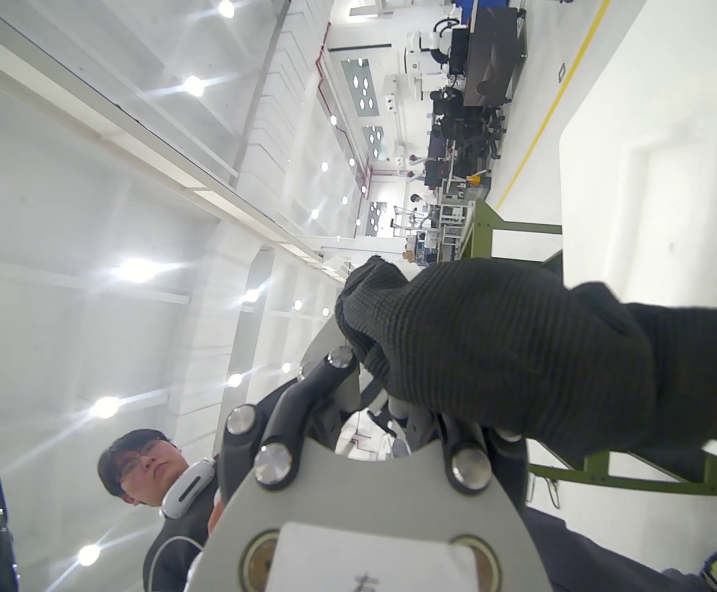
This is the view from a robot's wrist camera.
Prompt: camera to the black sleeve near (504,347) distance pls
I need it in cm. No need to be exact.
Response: 8

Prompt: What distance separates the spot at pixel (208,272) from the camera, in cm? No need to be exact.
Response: 406

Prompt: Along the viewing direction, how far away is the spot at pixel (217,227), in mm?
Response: 4190

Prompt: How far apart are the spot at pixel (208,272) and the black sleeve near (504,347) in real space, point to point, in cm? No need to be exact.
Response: 472

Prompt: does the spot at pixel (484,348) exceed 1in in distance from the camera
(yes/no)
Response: yes

